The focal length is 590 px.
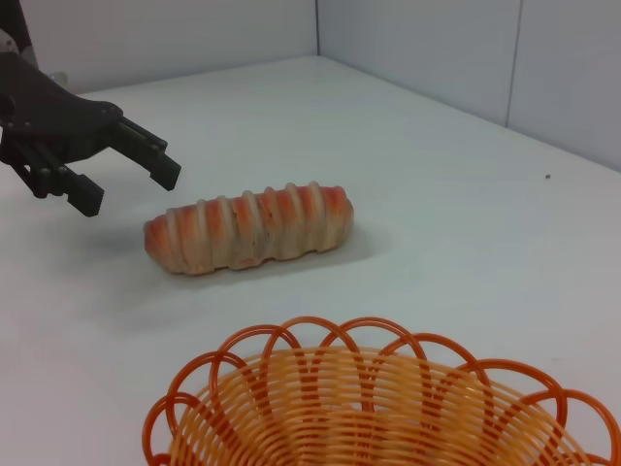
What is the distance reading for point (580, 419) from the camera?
0.28 m

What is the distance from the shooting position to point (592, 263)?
0.39 m

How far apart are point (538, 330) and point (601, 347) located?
0.03 m

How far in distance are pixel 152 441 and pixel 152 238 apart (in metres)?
0.15

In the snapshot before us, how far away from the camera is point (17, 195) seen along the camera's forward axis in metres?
0.53

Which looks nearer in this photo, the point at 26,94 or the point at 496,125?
the point at 26,94

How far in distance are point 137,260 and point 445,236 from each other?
0.732ft

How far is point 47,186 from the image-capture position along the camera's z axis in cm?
35.4

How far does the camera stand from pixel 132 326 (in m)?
0.35

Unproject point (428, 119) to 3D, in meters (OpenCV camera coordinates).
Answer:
(0.123, -0.126, 0.651)

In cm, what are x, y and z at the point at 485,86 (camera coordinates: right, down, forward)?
(18.0, -15.7, 63.0)

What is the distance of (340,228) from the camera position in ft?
1.34

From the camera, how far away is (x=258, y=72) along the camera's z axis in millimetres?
875

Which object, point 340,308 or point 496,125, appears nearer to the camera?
point 340,308

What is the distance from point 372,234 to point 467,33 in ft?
1.02

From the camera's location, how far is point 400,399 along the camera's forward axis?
0.27 m

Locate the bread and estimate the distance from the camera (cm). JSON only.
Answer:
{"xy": [250, 228], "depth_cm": 39.1}

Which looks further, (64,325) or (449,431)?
(64,325)
